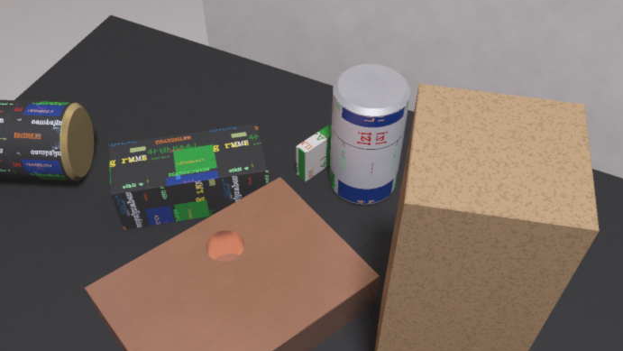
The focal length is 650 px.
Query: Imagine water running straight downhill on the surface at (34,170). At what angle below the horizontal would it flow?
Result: 87 deg
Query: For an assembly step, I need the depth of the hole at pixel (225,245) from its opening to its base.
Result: 34mm
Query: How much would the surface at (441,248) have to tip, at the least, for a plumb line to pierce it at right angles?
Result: 90 deg
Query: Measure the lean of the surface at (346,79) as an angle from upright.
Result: 90 deg
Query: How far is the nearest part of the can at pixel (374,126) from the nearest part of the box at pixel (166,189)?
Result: 62mm
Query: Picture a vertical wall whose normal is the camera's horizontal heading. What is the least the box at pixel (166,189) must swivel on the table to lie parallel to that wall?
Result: 12 deg
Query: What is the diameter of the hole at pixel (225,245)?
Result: 32mm
